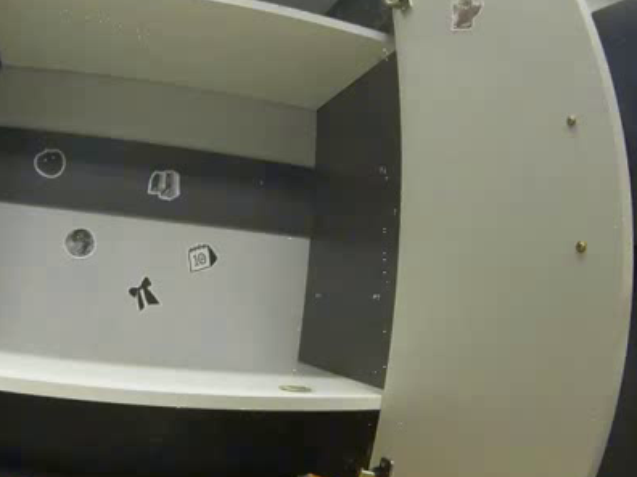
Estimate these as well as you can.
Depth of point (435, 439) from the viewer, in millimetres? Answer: ~384 millimetres
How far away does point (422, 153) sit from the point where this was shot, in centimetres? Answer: ~48.3 centimetres
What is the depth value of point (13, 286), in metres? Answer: ~0.562 metres
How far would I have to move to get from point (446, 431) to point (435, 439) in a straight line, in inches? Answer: ~0.7 inches
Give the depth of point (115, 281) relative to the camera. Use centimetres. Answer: ~61.4 centimetres
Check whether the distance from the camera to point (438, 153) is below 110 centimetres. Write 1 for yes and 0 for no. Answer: 1
